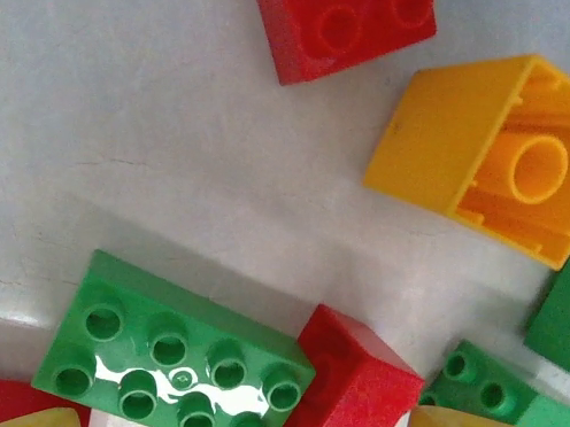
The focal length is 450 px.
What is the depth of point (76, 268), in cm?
11.6
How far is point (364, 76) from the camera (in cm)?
11.5
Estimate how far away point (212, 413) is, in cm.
11.1
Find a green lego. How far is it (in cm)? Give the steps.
Position in the image: (145, 351)
Opposite edges: (65, 317), (286, 418)
Span in pixels = sqrt((286 - 65)^2 + (418 - 317)^2) = 243 px
True span: about 6.3 cm
Depth = focal length * true span / span in pixels = 450 * 6.3 / 243 = 11.7 cm
